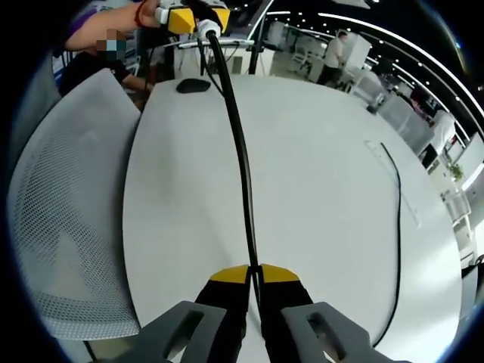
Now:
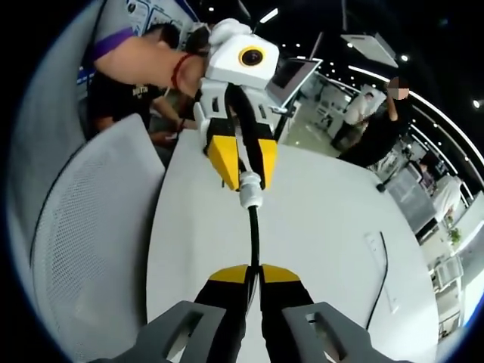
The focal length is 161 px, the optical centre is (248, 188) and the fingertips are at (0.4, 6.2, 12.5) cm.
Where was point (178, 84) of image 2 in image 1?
[141, 20]
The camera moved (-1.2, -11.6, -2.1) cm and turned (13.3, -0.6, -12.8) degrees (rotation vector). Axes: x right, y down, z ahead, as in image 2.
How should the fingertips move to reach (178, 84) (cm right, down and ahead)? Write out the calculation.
In image 1: (141, 20)
Lens distortion: too large to triangulate
Estimated depth ≈ 19.3 cm
Right of the camera ≈ -10.7 cm
Down from the camera ≈ -16.0 cm
From the fingertips = (right, down, depth) - fingertips = (-10.7, -16.0, 19.3) - (0.4, 6.2, 12.5) = (-11.1, -22.2, 6.8) cm
If I closed now, would that point be between the fingertips? no
